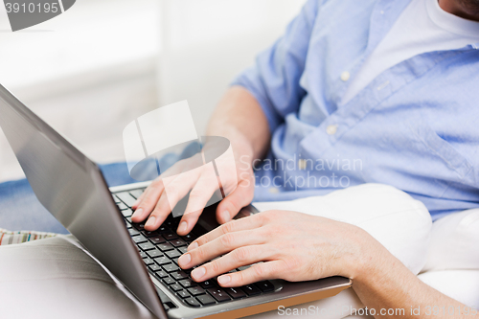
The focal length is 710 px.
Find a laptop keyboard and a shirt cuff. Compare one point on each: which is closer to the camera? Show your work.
Laptop keyboard: pixel (169, 256), depth ≈ 93.1 cm
Shirt cuff: pixel (260, 96), depth ≈ 145.4 cm
Depths: 93.1 < 145.4
Closer: laptop keyboard
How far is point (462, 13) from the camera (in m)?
1.138
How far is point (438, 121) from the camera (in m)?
1.115
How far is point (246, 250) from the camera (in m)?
0.898
